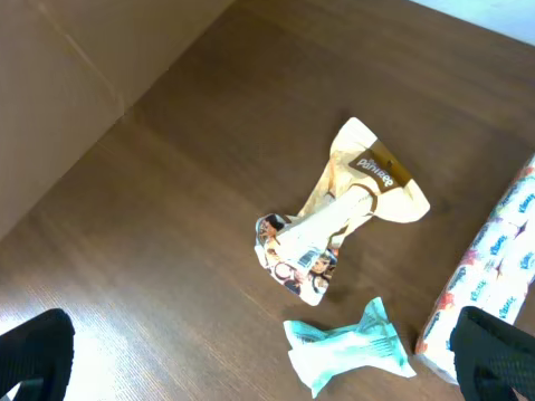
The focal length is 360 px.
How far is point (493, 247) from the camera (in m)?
0.359
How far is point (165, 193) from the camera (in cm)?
52.2
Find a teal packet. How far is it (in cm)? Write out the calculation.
Location: (328, 352)
Opposite edges: (292, 363), (398, 336)
Size in pixels = √((398 − 292)² + (363 − 336)²) = 109 px
Actual size ≈ 11.5 cm
Depth = focal length × actual size / size in pixels = 360 × 11.5 / 109 = 38.0 cm
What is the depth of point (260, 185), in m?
0.502
